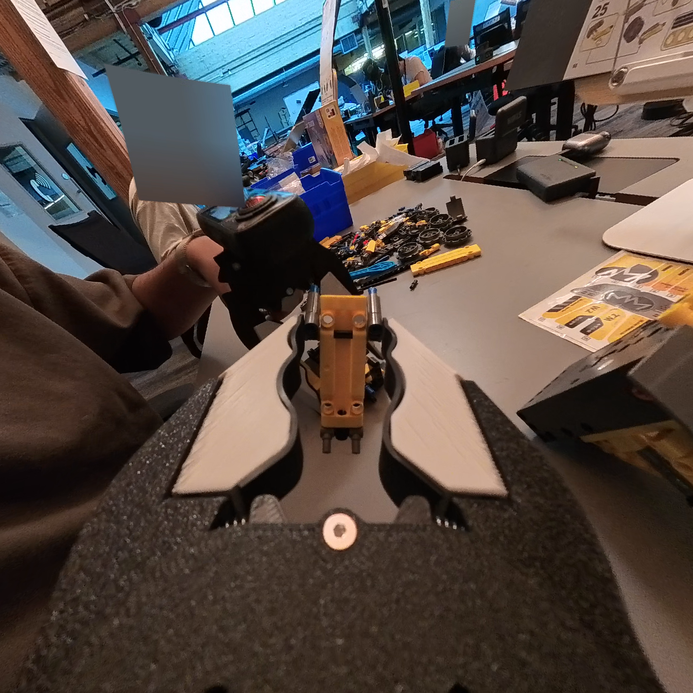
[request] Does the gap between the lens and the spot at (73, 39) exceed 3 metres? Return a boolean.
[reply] true
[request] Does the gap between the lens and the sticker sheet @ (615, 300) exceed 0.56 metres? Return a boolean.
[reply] false
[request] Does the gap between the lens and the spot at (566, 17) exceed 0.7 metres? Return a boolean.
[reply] false
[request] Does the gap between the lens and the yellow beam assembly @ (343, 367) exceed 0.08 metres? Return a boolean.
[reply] true
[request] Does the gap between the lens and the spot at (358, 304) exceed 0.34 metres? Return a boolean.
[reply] false
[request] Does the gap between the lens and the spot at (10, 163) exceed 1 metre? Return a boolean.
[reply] true
